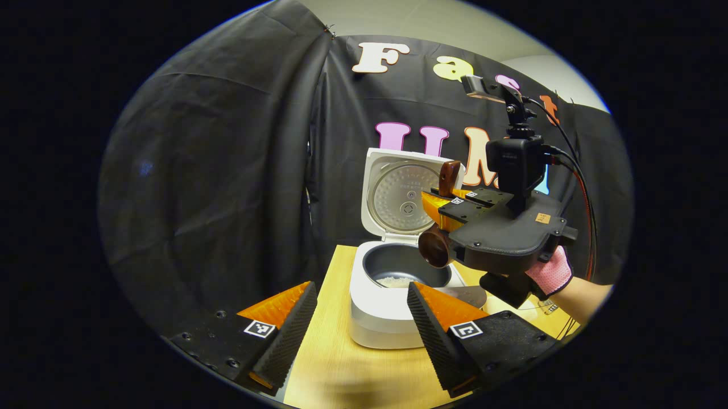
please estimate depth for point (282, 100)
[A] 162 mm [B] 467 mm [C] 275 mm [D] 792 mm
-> B
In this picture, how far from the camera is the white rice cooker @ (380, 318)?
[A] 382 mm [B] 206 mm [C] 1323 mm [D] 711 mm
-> B
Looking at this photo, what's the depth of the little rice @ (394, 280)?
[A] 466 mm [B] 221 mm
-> A
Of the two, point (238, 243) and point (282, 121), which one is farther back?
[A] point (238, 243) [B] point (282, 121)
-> B
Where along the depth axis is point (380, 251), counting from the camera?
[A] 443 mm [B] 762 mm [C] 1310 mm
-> A
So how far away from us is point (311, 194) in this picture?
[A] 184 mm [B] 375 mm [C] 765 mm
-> C
